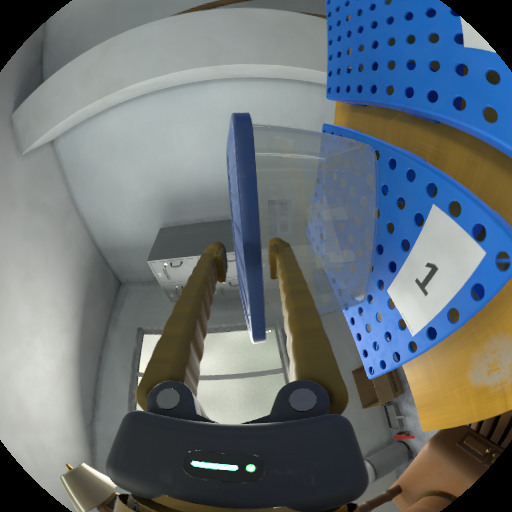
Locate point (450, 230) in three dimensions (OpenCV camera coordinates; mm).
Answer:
(241, -32, 145)

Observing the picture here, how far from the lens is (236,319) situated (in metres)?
1.788

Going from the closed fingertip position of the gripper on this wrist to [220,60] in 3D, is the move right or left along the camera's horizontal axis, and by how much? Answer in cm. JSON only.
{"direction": "left", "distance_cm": 16.0}

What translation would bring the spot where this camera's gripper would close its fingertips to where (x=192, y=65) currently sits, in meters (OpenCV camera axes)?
(-0.296, -0.922, 0.314)

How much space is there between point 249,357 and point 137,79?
86.14 inches

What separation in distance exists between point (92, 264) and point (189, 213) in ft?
4.192

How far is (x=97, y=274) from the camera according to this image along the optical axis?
1602mm

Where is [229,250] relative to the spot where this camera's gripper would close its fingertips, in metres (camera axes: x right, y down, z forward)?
(-0.186, -0.042, 1.164)

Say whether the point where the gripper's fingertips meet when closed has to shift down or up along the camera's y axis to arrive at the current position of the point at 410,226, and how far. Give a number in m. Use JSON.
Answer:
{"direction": "up", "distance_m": 0.046}

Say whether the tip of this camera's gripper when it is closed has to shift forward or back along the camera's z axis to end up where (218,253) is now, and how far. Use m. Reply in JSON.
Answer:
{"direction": "back", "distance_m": 0.032}

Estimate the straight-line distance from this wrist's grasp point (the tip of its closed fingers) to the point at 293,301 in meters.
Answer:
0.130

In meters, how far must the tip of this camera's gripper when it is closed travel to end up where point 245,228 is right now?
0.037

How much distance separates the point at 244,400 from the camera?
128.9 cm

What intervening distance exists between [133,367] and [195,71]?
236.5cm

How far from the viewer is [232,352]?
5.329 ft

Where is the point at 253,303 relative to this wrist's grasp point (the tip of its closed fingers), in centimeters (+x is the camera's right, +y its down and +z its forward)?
(0.7, 7.0, 4.5)

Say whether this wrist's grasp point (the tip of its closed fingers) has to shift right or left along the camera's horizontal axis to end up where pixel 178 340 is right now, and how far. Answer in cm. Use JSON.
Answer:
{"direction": "left", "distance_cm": 2.8}

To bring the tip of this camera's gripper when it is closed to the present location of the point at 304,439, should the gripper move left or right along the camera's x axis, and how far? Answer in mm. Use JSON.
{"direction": "right", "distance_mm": 22}

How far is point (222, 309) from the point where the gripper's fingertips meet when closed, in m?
1.758

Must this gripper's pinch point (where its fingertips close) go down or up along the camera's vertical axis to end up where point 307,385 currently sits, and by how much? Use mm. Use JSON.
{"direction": "down", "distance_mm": 43}
